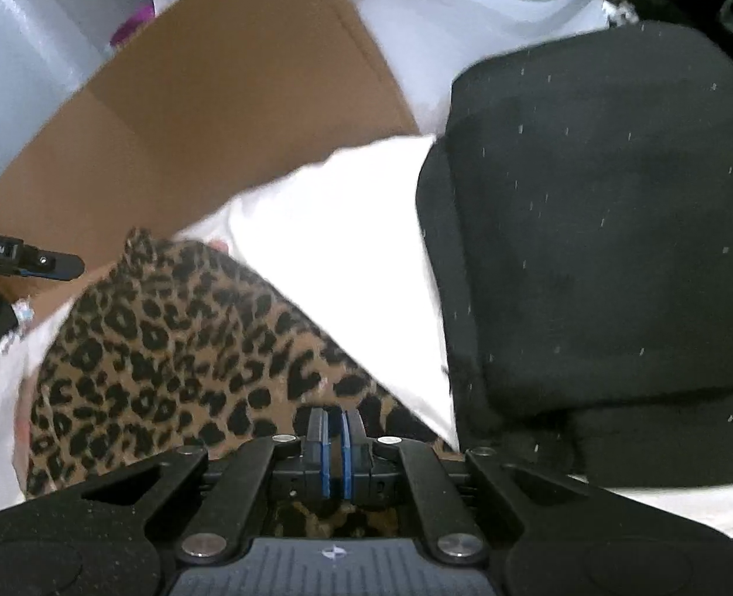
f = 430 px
[request] Along the viewing direction, how far away is the point at (539, 304)? Measure in centimeters. Round it.
[reply] around 18 centimetres
[request] How far away from the viewer does the point at (221, 17) sit? Measure in centimeters. Round it.
[reply] around 28 centimetres
[request] How far away does the point at (472, 60) sit from the point where this was shot? Measure in centimeters. Round it.
[reply] around 32 centimetres
[request] Which one is more distant from the lens: the point at (650, 116) or the point at (152, 265)?
[reply] the point at (152, 265)
